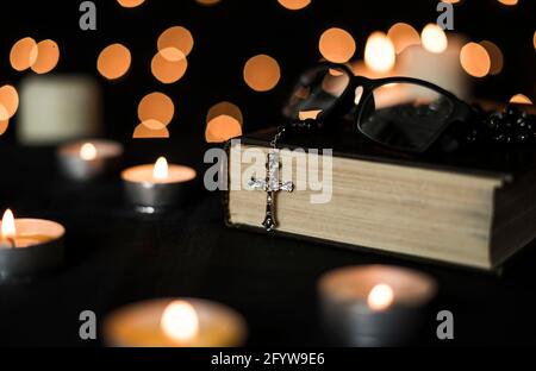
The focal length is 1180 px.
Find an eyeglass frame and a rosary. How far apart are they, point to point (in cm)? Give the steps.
Eyeglass frame: at (367, 93), depth ≈ 70.6 cm
Rosary: at (472, 133), depth ≈ 67.7 cm
Difference across the image ≈ 6.3 cm
Depth difference = 70.6 - 67.7 = 2.9 cm
Distance = sqrt(difference across the image^2 + depth difference^2) = sqrt(6.3^2 + 2.9^2) = 6.9 cm
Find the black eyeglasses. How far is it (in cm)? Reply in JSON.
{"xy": [376, 106], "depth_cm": 73.0}
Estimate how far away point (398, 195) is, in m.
0.65
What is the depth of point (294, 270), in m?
0.64
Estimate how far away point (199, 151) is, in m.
0.92
